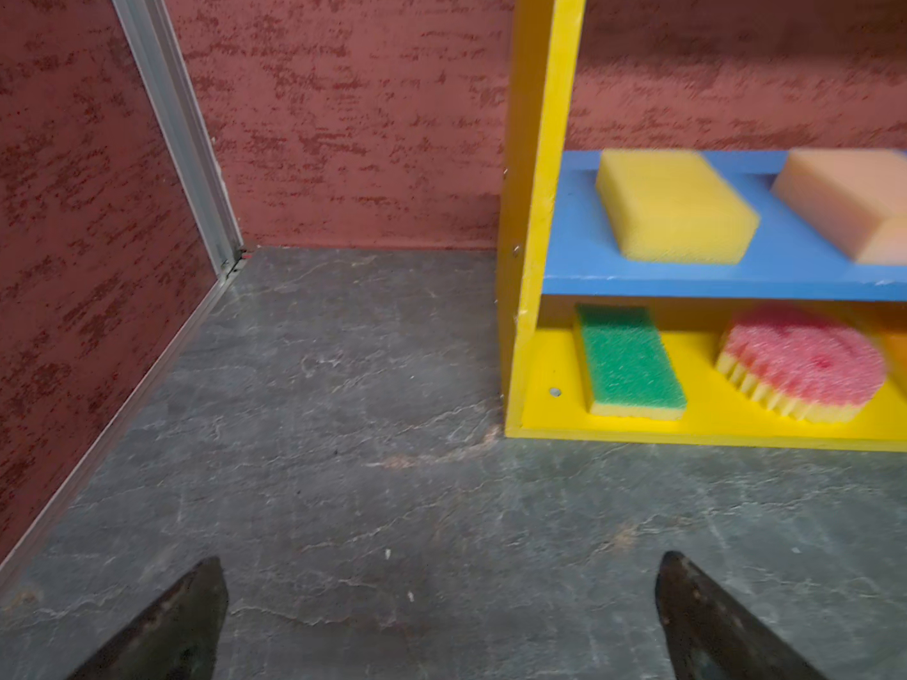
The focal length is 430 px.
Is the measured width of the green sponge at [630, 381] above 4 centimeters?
yes

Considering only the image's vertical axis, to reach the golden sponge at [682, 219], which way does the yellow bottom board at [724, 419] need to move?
up

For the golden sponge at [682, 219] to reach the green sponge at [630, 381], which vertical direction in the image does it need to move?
down

